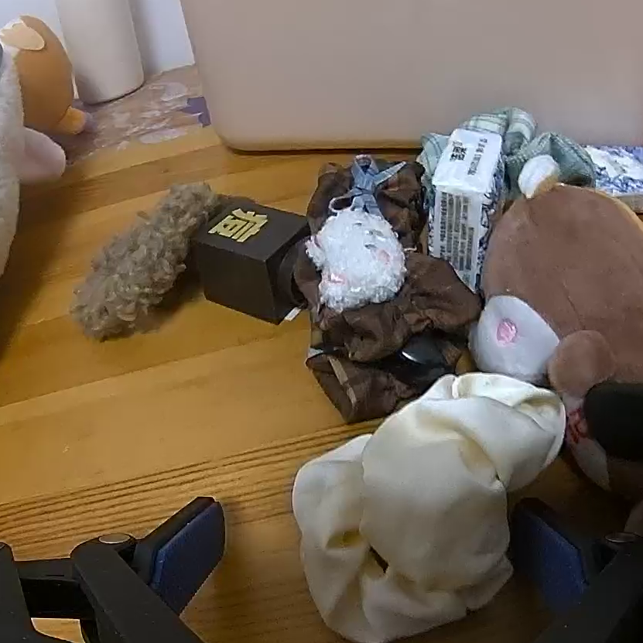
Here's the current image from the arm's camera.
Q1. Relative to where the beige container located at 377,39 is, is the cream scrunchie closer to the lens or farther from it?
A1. closer

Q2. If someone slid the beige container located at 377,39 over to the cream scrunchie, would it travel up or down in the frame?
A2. down

